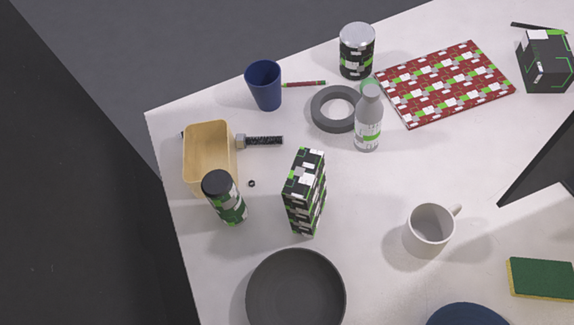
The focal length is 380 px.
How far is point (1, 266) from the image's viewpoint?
0.361 meters

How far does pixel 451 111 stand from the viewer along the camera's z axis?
784 mm

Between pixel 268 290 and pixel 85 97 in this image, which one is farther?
pixel 85 97

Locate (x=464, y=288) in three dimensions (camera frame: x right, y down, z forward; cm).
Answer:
(28.8, 20.5, 62.0)

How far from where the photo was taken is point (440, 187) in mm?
714

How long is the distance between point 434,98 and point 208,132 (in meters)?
0.480

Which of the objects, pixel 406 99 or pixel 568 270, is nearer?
pixel 568 270

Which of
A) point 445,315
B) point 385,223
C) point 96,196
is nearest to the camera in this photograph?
point 445,315

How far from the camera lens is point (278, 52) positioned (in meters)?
1.891

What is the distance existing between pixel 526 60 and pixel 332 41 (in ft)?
1.392

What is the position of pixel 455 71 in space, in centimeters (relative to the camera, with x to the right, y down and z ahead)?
(36.8, -19.9, 83.6)

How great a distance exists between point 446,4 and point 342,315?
2.640 ft

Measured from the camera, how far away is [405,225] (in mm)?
630

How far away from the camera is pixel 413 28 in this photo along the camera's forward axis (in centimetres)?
93.5

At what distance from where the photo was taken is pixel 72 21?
2224 mm

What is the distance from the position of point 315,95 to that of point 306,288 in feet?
1.332

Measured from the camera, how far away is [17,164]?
454mm
